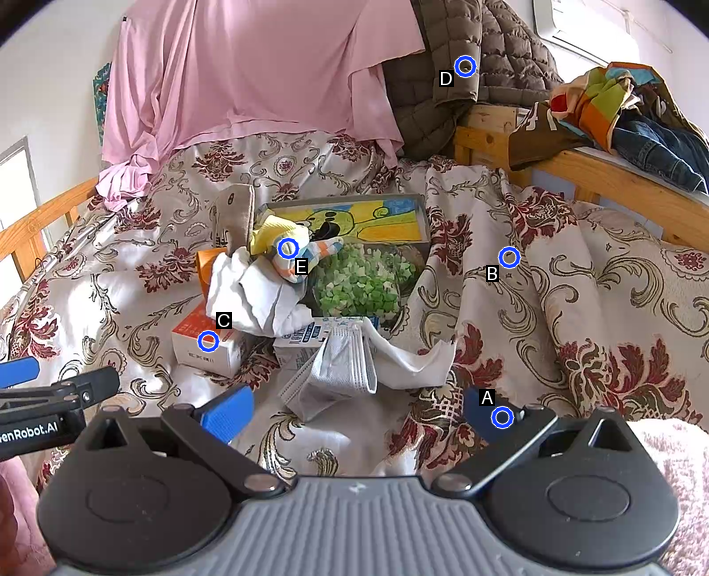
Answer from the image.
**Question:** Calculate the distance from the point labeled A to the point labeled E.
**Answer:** 310 mm

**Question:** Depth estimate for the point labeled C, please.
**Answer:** 332 mm

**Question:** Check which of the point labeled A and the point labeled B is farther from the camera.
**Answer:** the point labeled B

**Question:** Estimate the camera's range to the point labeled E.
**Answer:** 356 mm

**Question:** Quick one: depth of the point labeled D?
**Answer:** 645 mm

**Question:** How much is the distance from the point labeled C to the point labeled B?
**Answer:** 406 mm

